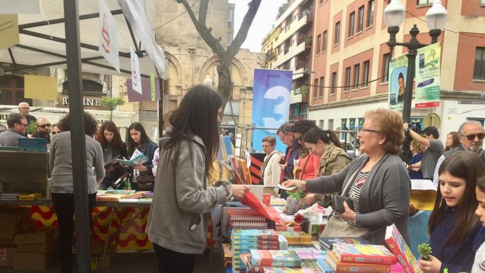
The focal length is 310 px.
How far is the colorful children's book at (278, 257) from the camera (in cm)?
173.9
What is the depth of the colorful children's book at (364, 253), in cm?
154.0
